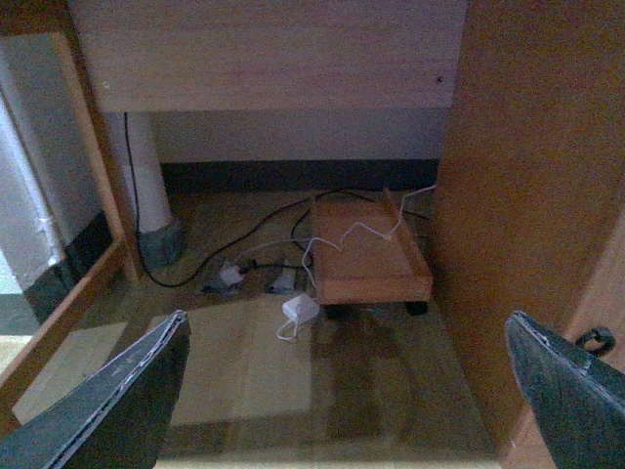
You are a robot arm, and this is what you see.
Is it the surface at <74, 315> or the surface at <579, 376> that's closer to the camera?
The surface at <579, 376> is nearer the lens.
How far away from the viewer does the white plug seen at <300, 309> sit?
866 millimeters from the camera.
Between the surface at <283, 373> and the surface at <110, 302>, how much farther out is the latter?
The surface at <110, 302> is farther by 171 millimeters.
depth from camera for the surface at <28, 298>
Estimated at 768 millimeters.
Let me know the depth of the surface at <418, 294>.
834 millimeters from the camera.
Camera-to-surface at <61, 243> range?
Somewhere near 833 millimeters.
